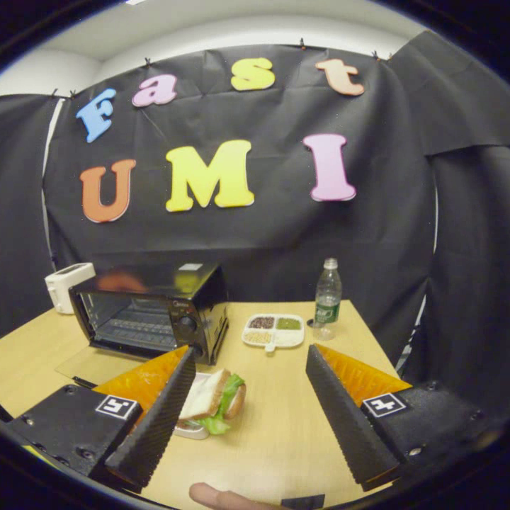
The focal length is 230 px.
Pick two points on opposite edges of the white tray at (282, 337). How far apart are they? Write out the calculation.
Physical size ≈ 16.8 cm
Edge pixels: (242, 333), (304, 333)
Apparent size = 304 − 242 = 62 px
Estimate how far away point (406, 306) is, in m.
0.808
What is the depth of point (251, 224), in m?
0.855
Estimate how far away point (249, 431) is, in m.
0.265
